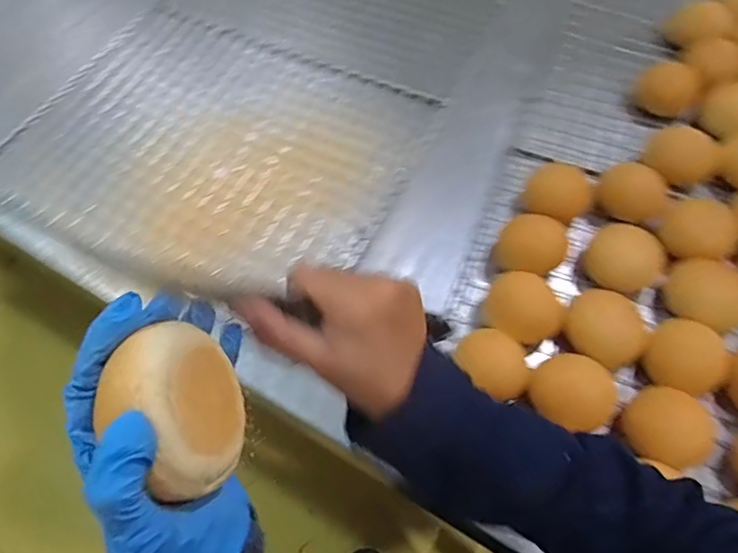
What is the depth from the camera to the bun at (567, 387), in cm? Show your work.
Edges: (527, 392), (618, 393)
Real size parallel to the image plane ≈ 9.4 cm
Size in pixels = √((618 - 527)² + (393 - 392)²) = 91 px
Focal length ≈ 550 px
Distance from the camera = focal length × real size / size in pixels = 550 × 9.4 / 91 = 56.8 cm
